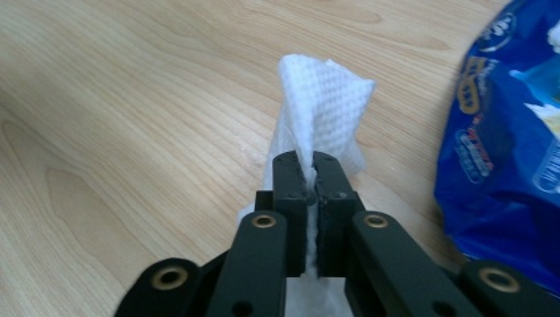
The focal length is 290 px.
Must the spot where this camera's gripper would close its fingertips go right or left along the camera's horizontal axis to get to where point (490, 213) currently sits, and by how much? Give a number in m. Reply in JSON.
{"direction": "right", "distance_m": 0.068}

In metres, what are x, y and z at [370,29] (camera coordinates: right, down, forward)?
(0.065, -0.092, 0.204)

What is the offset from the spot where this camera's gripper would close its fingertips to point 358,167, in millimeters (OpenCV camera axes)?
(34, -2, 43)

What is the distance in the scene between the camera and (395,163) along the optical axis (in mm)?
158

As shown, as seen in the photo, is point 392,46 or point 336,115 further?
point 392,46

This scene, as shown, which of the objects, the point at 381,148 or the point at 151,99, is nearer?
the point at 381,148

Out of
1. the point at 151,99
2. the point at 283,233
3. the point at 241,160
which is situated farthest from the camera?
the point at 151,99

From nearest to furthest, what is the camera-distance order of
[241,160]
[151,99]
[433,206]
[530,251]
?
1. [530,251]
2. [433,206]
3. [241,160]
4. [151,99]

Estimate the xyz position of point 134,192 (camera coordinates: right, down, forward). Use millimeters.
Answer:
(-83, 19, 164)

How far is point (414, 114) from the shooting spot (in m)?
0.171

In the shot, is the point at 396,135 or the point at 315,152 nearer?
the point at 315,152

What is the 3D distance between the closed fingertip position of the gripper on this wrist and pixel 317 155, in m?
0.013

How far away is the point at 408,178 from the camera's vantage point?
15.3 cm

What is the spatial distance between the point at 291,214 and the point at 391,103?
0.419 feet

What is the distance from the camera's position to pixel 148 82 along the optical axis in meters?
0.200

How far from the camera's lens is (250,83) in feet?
0.628

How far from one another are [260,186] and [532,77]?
0.480 feet

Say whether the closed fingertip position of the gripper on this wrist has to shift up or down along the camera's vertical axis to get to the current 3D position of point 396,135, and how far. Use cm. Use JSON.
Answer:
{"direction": "up", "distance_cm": 2.0}

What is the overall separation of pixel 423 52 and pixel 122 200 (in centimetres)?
21.0

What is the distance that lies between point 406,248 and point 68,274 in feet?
0.544

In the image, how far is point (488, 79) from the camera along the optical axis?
14.0 cm

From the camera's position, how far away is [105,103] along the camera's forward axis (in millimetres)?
195

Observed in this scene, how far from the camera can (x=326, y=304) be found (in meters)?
0.091

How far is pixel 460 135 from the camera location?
13.9cm

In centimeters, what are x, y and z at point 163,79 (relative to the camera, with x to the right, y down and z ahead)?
(-8.1, -5.5, 20.0)

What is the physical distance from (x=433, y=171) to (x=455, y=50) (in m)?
0.092

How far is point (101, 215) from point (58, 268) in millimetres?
32
